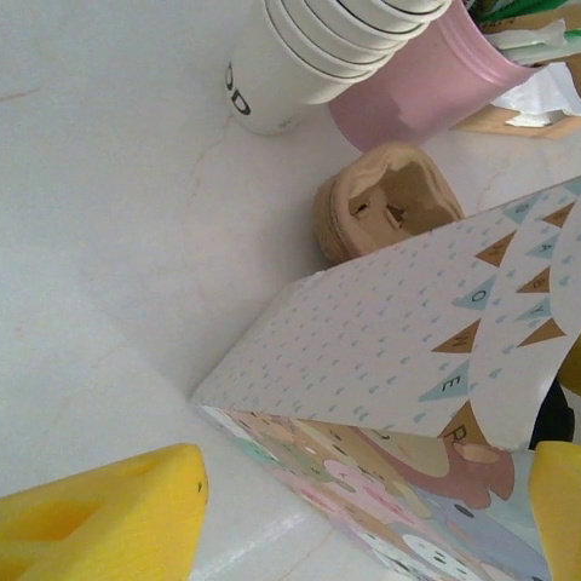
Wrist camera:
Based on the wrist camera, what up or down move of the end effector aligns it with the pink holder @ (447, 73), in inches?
up: 2.6 inches
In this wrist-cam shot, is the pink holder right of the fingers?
yes
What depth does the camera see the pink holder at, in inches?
about 12.7 inches
